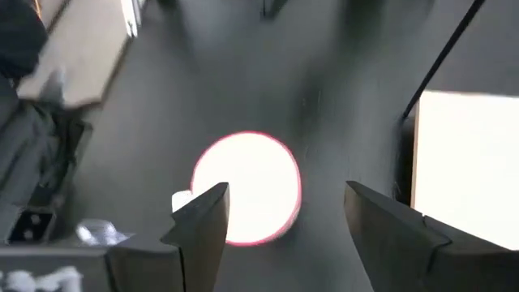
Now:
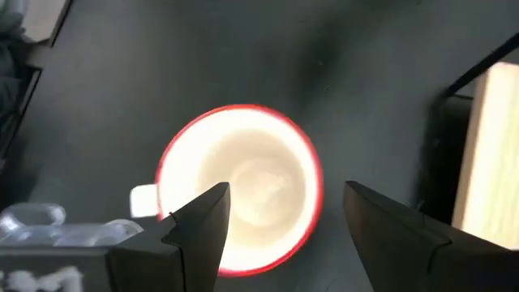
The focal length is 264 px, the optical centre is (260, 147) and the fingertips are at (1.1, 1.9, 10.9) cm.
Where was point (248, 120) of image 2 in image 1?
[253, 144]
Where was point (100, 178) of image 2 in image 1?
[137, 204]
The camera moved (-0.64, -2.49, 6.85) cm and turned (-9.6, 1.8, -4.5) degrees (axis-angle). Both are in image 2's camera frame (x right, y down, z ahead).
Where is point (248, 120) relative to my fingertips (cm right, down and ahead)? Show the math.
Same point in image 1: (253, 144)
Lens distortion: small
Corrected for the turn = (253, 144) rotated by (9.6, -1.8, 4.5) degrees = (247, 98)
Shift in y = 98 - 120 = -22 px
Pixels from centre = 98 - 147 = -49 px
Depth = (focal length × move down - pixels from centre × move ahead) / shift = (264 × (-2.49) - (-49) × 6.85) / (-22) = (-657.36 - (-335.65)) / (-22) = -321.71 / (-22) = 14.6 cm
Right of the camera = (x - centre x) × depth / focal length = (248 - 260) × 14.6 / 264 = -0.7 cm
Down from the camera = (y - centre y) × depth / focal length = (120 - 147) × 14.6 / 264 = -1.5 cm
Offset = (right, down, depth) - fingertips = (-0.7, -1.5, 14.6) - (1.1, 1.9, 10.9) = (-1.8, -3.4, 3.7) cm
Is that point where the fingertips would close? no
